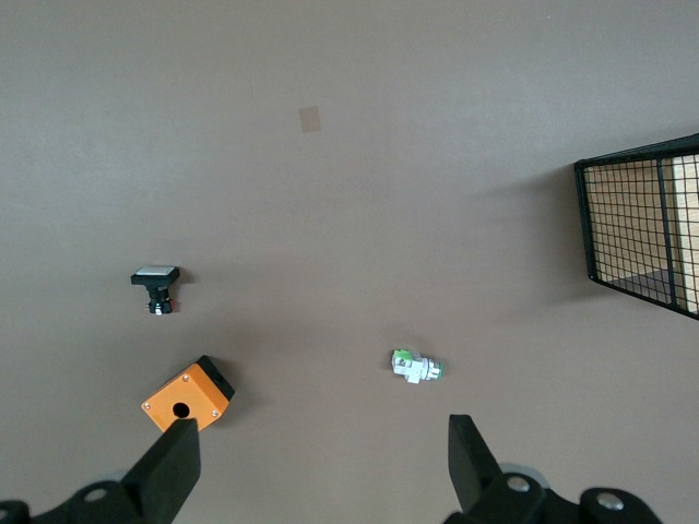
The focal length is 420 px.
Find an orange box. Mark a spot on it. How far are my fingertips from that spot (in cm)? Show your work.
Where the fingertips would meet: pixel (326, 426), depth ≈ 16.4 cm
Orange box: pixel (198, 393), depth ≈ 52.3 cm
Ahead = object depth − fingertip depth = 52.3 − 16.4 = 35.9 cm
Right of the fingertips ≈ -18.2 cm
Down from the fingertips ≈ 9.5 cm
Total distance = √(ahead² + right² + down²) = √(35.9² + (-18.2)² + 9.5²) = 41.4 cm
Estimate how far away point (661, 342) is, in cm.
57.4
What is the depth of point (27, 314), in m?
0.576
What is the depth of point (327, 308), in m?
0.570
